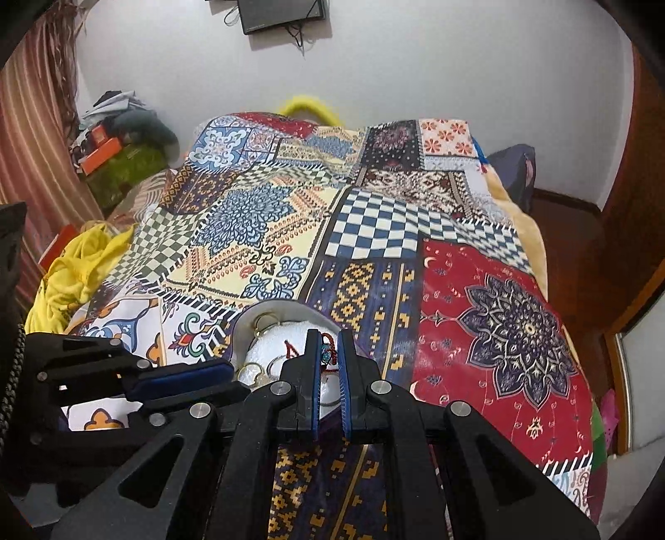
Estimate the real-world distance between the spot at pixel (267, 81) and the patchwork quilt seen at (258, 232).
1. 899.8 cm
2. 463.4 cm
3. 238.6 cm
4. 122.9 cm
4.
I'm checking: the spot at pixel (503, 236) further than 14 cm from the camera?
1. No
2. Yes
2.
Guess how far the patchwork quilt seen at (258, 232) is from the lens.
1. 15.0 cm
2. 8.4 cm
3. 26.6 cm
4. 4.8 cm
3.
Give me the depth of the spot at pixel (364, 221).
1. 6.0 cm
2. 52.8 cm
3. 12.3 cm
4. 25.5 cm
4.
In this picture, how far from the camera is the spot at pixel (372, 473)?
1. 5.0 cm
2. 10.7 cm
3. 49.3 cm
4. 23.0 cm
2.
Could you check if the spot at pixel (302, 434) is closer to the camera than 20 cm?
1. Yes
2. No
1.
